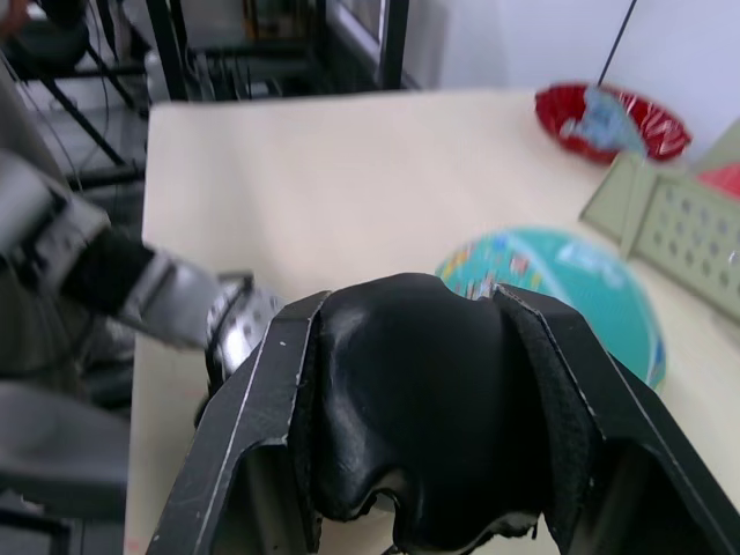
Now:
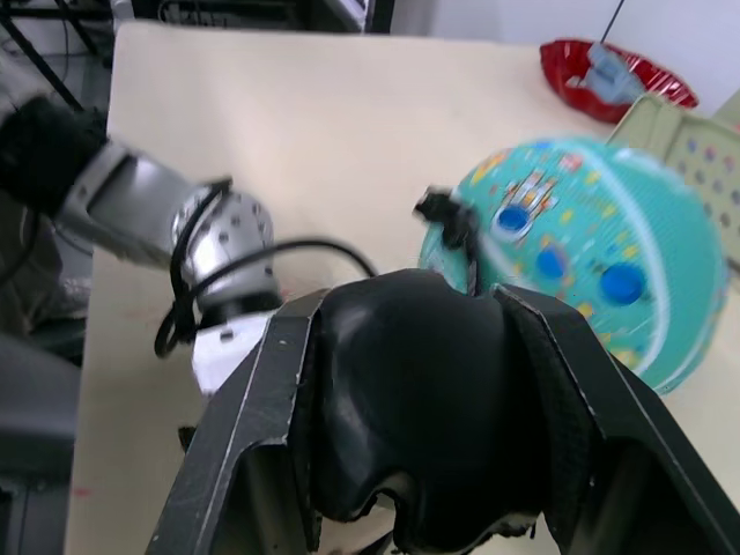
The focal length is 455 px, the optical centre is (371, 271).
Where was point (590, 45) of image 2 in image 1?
[584, 89]
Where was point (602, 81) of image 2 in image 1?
[597, 124]
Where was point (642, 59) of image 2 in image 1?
[637, 98]
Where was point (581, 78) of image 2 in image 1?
[576, 121]
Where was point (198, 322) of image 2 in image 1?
hidden
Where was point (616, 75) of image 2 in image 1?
[611, 117]
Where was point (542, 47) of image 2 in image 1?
[537, 96]
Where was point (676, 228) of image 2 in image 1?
[611, 320]
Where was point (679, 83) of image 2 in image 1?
[672, 121]
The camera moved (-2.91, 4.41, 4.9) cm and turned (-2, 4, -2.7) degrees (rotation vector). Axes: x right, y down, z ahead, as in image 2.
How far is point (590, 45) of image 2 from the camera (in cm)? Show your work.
Match in image 1: (584, 89)
Lens distortion: small
Without the rotation = (584, 89) rotated by (2, -4, 2.7) degrees = (558, 86)
Disparity in y = 86 − 45 = 41 px
Pixels from centre = 86 − 271 = -185 px
Depth = (focal length × move down − pixels from centre × move ahead) / disparity = (455 × 4.41 − (-185) × 4.9) / 41 = (2006.55 − (-906.5)) / 41 = 2913.05 / 41 = 71.1 cm
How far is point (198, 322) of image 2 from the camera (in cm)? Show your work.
Match in image 1: hidden, so can't triangulate
Depth by eye ≈ 25.8 cm
